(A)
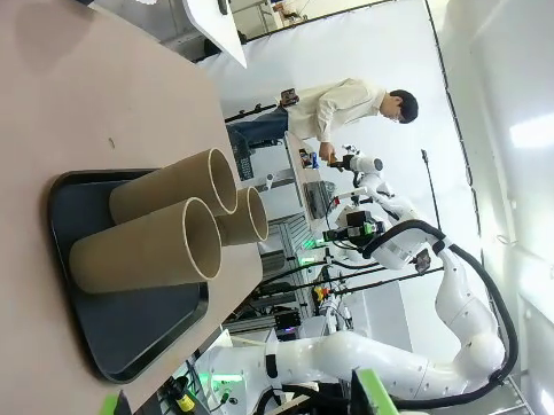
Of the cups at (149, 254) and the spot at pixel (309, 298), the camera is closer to the cups at (149, 254).
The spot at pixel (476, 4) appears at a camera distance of 3.22 meters.
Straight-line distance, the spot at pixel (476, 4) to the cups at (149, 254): 3.96 meters.
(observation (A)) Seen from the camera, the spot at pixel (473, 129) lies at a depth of 3.82 meters.
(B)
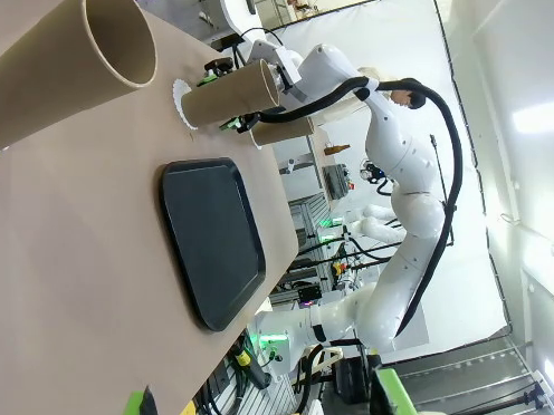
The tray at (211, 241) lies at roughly 0.70 meters from the camera.
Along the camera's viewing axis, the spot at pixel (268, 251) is 1.04 meters out.
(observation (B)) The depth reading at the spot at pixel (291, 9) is 3.82 meters.
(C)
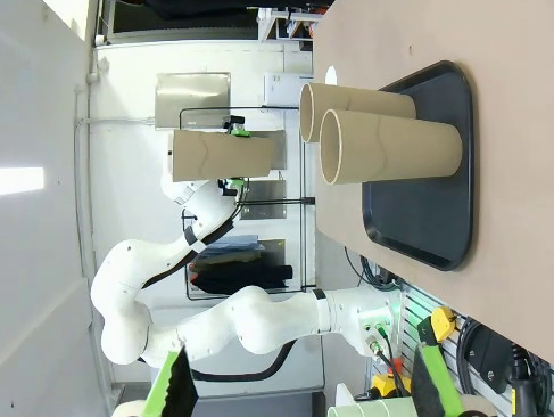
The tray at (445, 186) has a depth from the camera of 0.49 meters.
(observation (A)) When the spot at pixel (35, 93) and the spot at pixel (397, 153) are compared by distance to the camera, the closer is the spot at pixel (35, 93).
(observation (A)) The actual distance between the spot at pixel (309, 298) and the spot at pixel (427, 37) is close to 2.35 meters.
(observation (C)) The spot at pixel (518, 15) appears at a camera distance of 0.33 meters.
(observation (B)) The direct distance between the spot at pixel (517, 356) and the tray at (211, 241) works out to 4.67 meters.
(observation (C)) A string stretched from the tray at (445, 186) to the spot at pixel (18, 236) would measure 2.97 meters.
